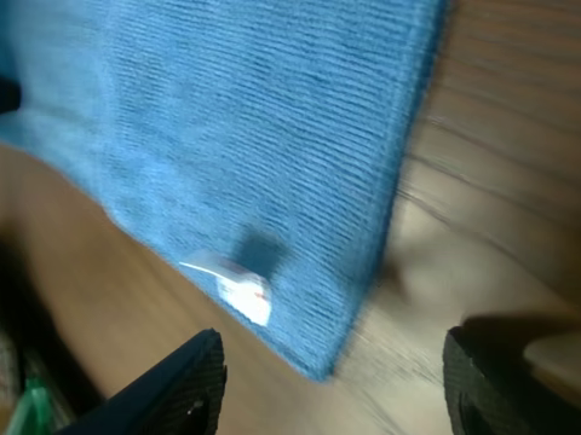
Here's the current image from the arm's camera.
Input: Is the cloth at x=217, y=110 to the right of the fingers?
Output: no
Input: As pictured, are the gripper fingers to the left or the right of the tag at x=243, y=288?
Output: right
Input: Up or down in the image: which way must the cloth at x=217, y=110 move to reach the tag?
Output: down
